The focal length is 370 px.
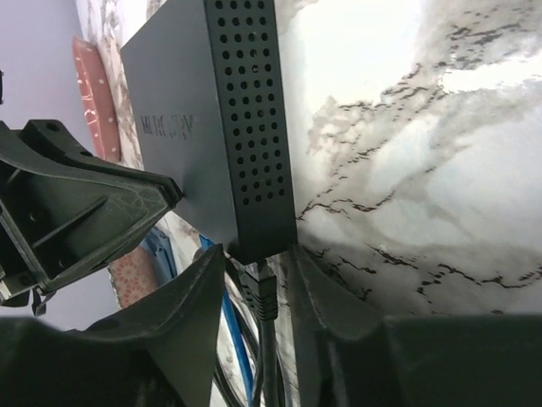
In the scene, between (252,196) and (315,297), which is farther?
(252,196)

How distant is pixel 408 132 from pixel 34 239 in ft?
0.641

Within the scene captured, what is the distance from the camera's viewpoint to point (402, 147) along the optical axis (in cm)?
9.2

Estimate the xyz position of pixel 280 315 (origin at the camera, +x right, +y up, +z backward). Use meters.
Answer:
(0.005, -0.054, -0.180)

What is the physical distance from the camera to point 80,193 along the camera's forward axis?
19.3cm

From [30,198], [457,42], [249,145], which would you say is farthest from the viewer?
[30,198]

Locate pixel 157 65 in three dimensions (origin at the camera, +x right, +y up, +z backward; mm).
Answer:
(-54, 65, -176)

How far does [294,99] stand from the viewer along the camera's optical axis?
128mm

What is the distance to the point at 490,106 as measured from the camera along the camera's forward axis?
71mm

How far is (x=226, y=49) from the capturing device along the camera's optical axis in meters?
0.122

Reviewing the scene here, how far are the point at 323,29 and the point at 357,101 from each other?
0.079 ft

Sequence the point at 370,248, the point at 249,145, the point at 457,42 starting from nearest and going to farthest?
the point at 457,42 < the point at 370,248 < the point at 249,145

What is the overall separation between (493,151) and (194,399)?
81 mm

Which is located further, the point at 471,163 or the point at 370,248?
the point at 370,248

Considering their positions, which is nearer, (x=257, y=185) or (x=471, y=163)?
(x=471, y=163)

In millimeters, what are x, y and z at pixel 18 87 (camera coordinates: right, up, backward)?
(-427, 195, -620)

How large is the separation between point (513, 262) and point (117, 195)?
17.1cm

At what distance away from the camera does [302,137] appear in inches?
5.09

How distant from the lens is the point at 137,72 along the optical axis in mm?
213

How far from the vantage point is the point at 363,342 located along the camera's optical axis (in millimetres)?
39

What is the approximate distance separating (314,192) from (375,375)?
0.098 m

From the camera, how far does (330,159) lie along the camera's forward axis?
119 millimetres

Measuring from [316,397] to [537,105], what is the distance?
0.063 meters
